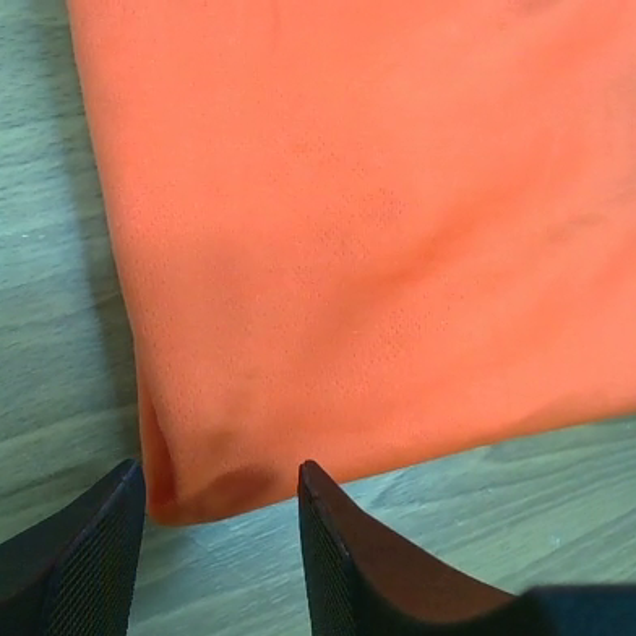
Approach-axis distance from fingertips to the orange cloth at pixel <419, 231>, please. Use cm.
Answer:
~6.8 centimetres
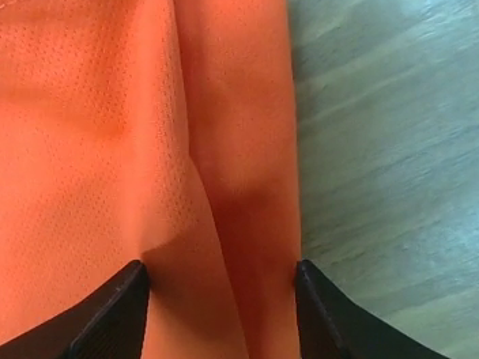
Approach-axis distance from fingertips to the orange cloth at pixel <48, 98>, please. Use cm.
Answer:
~3.9 centimetres
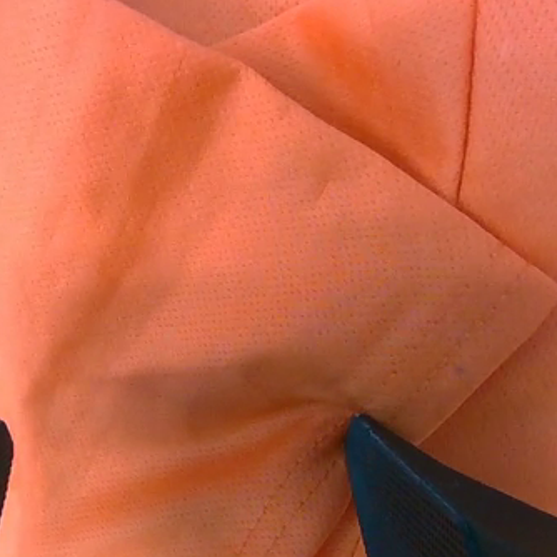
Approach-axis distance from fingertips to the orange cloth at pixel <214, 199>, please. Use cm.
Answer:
~3.3 centimetres
